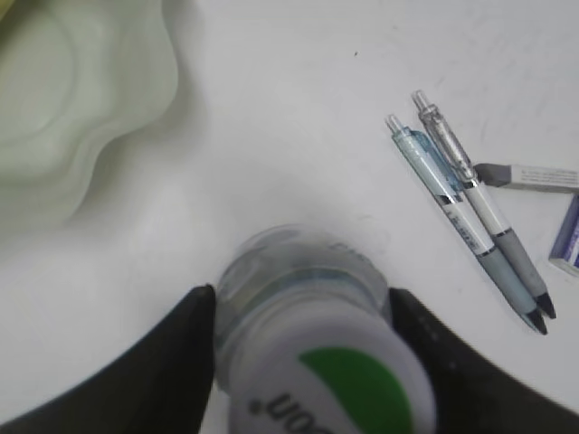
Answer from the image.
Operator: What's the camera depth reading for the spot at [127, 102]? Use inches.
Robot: about 9.4in
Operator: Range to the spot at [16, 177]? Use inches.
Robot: about 9.0in
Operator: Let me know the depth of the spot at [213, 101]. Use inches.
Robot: about 9.9in
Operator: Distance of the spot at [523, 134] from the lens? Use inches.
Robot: about 10.5in
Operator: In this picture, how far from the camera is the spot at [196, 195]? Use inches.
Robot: about 9.6in
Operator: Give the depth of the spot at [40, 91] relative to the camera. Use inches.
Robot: about 9.4in
